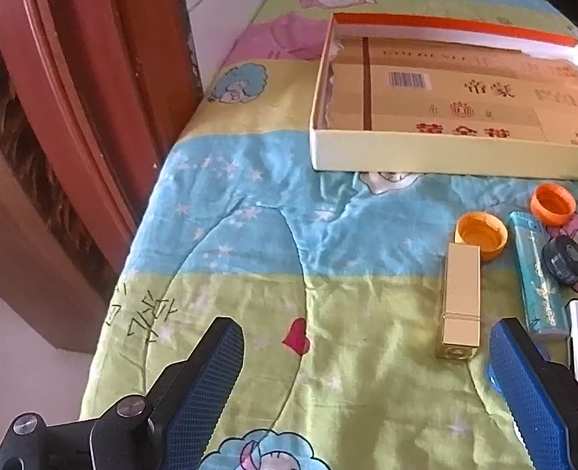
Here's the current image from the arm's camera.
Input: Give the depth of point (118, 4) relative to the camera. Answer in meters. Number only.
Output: 0.231
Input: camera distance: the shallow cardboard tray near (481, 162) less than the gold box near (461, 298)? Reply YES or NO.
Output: NO.
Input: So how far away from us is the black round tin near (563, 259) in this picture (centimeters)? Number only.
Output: 17.7
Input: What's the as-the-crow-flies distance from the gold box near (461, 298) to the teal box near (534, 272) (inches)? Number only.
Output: 1.8
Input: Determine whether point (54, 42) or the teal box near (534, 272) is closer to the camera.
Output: teal box near (534, 272)
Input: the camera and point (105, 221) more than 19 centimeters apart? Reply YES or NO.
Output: YES.
